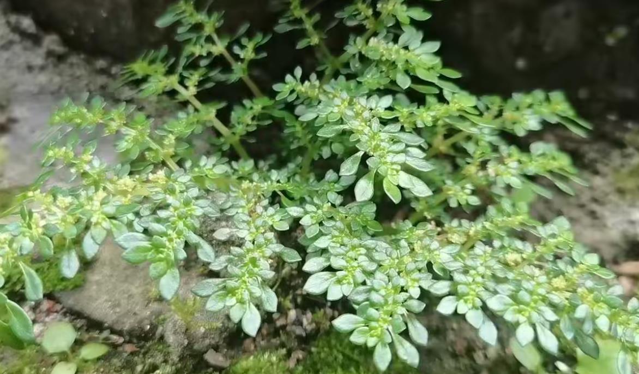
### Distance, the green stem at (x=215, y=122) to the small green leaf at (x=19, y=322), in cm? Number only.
7

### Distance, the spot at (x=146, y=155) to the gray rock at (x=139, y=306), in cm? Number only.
4

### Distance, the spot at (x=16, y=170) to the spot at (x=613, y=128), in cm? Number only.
19

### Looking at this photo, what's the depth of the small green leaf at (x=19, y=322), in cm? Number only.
15

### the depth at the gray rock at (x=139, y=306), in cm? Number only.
18

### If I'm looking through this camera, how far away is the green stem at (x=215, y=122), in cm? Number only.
20

